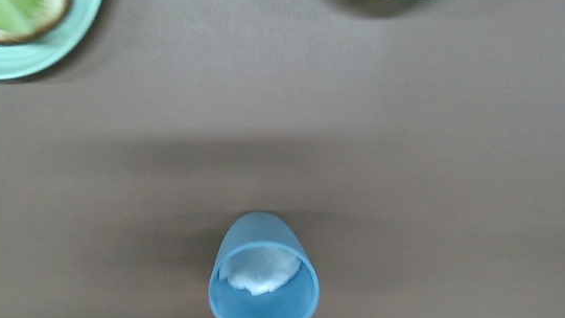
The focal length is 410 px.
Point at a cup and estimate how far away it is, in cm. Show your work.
Pixel: (274, 315)
Edge pixels: (210, 305), (306, 254)
Size in the image = sqrt((306 - 210)**2 + (305 - 254)**2) = 109 px
Actual size ~ 8.1 cm
Distance from the camera = focal length * actual size / size in the image = 410 * 8.1 / 109 = 30.5 cm
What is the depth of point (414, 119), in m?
0.355
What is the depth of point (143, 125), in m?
0.356
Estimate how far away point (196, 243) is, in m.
0.389
